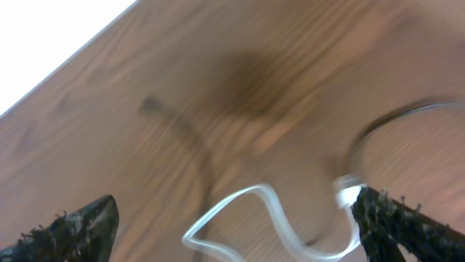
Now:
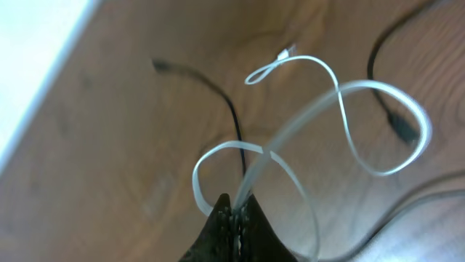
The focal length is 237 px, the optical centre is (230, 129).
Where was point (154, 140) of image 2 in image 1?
[121, 179]
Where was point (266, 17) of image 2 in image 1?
[263, 81]
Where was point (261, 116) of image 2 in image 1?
[240, 178]
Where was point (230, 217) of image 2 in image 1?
on the gripper
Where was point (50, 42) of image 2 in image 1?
[46, 56]
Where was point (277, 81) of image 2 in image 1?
[263, 145]
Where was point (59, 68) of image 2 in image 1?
[48, 83]
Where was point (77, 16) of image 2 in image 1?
[82, 39]
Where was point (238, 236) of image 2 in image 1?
on the gripper
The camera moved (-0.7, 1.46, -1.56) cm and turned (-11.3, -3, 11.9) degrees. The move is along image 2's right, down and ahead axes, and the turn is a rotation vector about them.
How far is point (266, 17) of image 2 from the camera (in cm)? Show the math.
Match in image 1: (263, 81)
Lens distortion: small
Corrected for the turn = (263, 81) rotated by (11.3, 3, -11.9) degrees = (262, 22)
Parallax in y = 22 - 17 = 5 px, too small to triangulate
Estimated depth ~ 31.3 cm
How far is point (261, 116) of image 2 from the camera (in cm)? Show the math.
Match in image 1: (240, 178)
Lens distortion: small
Corrected for the turn = (240, 178) rotated by (11.3, 3, -11.9) degrees = (257, 127)
Parallax in y = 127 - 116 = 11 px
Pixels from centre = 127 - 129 = -2 px
Depth = (focal length * move down - pixels from centre * move ahead) / parallax = (237 * 1.46 - (-2) * (-1.56)) / 11 = (346.02 - 3.12) / 11 = 342.9 / 11 = 31.2 cm
